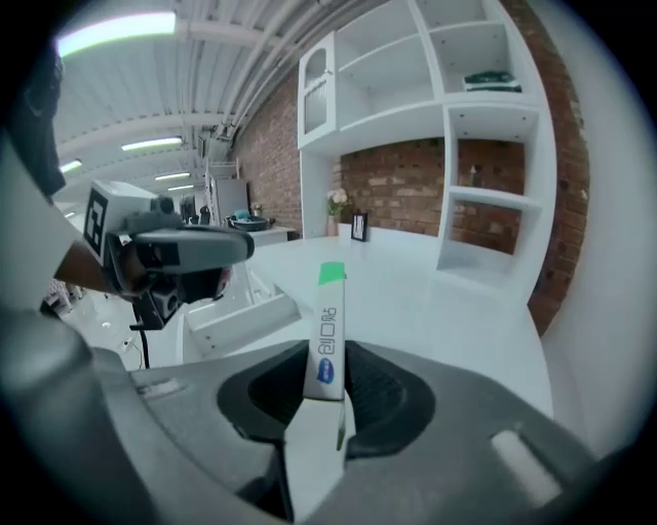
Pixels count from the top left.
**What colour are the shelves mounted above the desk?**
White

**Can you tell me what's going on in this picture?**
A fisheye view from a gripper shows it reaching toward a white desk with built-in shelves in a bright indoor space, with another gripper-like device on the left.

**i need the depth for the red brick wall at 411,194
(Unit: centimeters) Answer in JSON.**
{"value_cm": 70.0}

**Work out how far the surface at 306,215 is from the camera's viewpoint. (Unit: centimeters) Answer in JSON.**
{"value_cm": 90.6}

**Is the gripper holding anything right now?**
Yes, it is holding a slim, pale box with a green end and dark lettering.

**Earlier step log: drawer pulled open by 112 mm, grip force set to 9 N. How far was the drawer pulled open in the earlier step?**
The drawer was pulled open by 112 mm.

